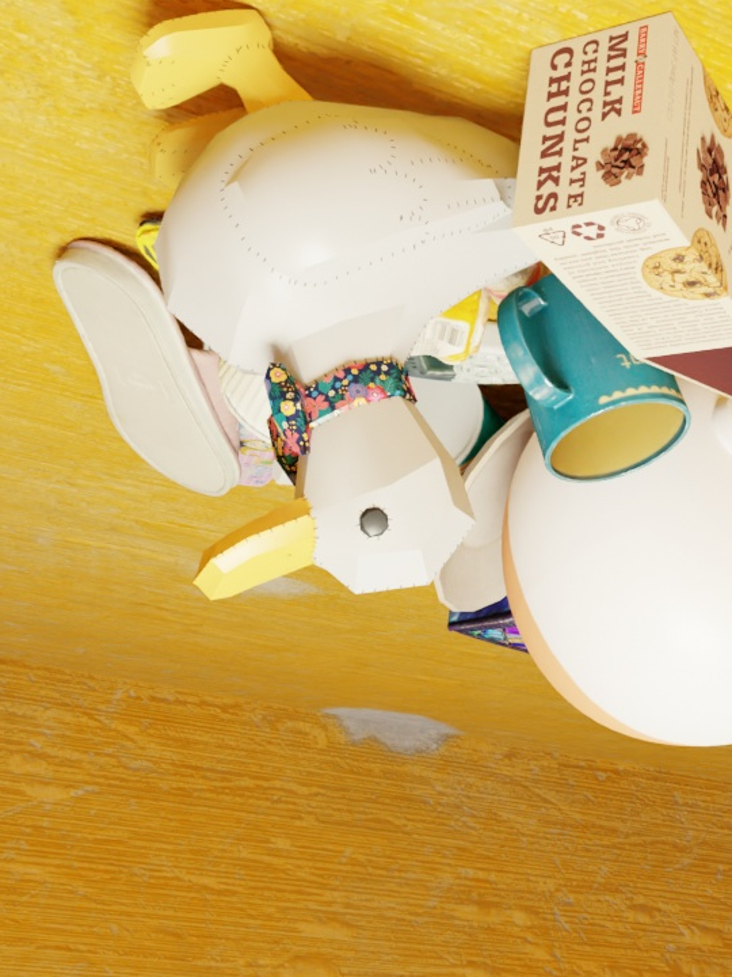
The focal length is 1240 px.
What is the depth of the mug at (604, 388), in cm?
69.4
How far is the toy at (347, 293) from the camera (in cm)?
57.8
